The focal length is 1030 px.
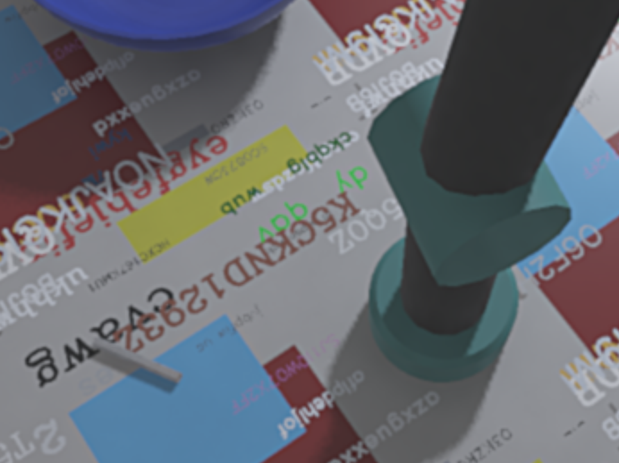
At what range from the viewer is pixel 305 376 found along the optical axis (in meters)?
0.56

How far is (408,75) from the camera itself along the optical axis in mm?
630

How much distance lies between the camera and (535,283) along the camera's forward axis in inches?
22.55

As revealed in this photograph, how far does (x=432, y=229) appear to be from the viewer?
0.39 meters

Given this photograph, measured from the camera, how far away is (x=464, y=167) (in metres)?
0.36

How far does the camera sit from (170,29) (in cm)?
64.1

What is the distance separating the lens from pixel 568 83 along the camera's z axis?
31.3 cm

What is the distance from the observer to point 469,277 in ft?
1.36
